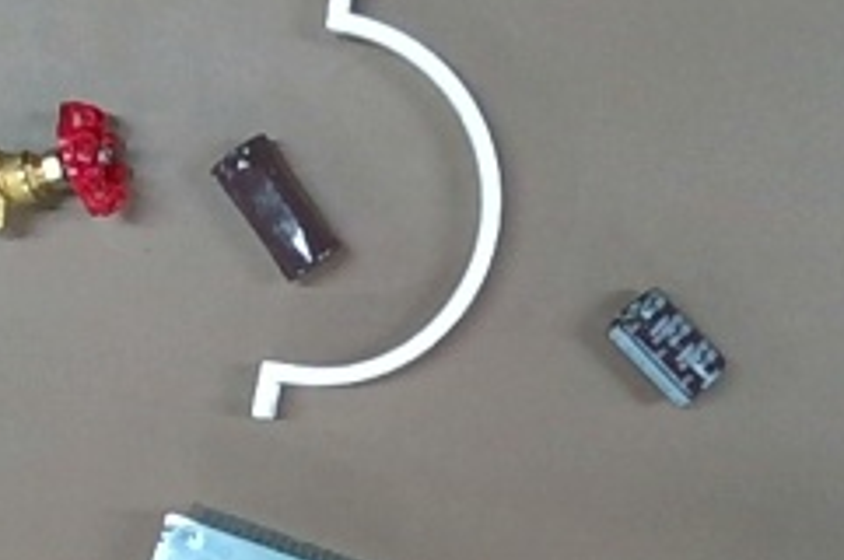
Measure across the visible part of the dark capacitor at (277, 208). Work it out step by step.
Actual span ≈ 6.5 cm
Endpoints: (235, 145), (317, 268)
Apparent span = √((317 - 235)² + (268 - 145)²) = 148 px
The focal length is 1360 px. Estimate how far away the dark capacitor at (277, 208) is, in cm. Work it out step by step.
Depth = focal length · actual span / apparent span = 1360 · 6.5 / 148 = 59.7 cm
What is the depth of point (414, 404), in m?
0.629
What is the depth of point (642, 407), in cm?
61.9
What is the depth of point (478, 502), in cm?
63.4
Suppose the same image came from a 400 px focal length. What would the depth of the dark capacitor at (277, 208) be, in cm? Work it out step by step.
Depth = focal length · actual span / apparent span = 400 · 6.5 / 148 = 17.6 cm
